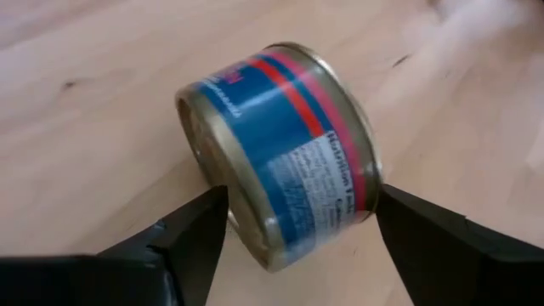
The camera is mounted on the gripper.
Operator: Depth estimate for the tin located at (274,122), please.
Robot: ~8.1 centimetres
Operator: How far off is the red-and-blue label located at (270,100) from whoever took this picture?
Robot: ~8.2 centimetres
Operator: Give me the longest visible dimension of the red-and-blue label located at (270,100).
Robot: ~6.5 centimetres
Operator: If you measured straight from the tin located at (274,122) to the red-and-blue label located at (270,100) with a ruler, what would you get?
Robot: ~0.7 centimetres
